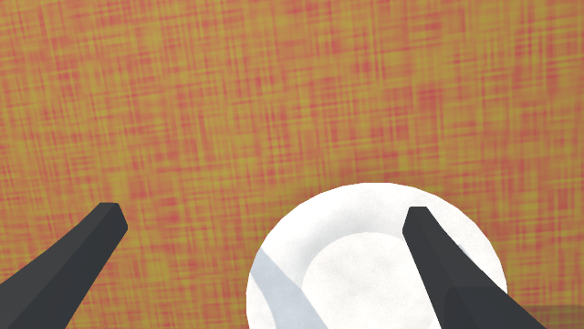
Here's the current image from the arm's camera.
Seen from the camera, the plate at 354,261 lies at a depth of 178 mm.
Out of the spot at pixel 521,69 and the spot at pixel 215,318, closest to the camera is the spot at pixel 521,69.
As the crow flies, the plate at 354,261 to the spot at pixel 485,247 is 74 mm.
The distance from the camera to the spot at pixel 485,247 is 159 mm.
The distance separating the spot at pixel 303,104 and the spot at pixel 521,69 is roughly 126 mm.
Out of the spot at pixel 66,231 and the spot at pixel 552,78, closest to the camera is the spot at pixel 552,78.
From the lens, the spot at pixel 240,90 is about 174 mm away.
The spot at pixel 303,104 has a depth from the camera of 173 mm.
